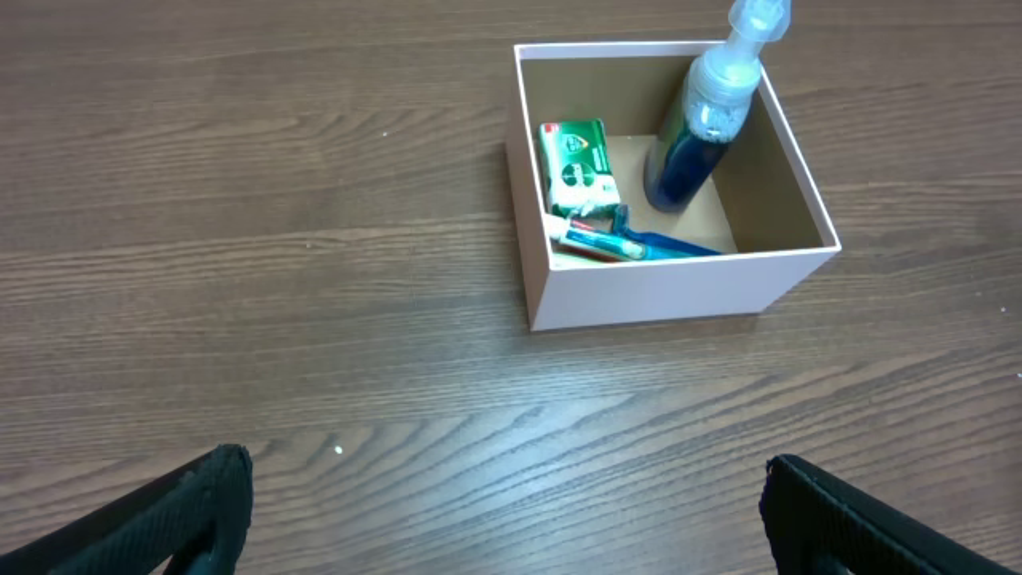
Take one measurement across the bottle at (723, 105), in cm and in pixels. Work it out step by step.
Actual size ≈ 4.9 cm
Edge pixels: (683, 85), (746, 116)
Apparent size = sqrt((746 - 683)^2 + (116 - 85)^2) = 70 px
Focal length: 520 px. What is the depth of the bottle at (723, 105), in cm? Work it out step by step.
Distance = focal length * actual size / apparent size = 520 * 4.9 / 70 = 36.4 cm
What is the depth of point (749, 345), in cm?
39.7
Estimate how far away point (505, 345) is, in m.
0.383
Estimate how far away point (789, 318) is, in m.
0.410
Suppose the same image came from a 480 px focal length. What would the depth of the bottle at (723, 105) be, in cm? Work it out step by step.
Distance = focal length * actual size / apparent size = 480 * 4.9 / 70 = 33.6 cm
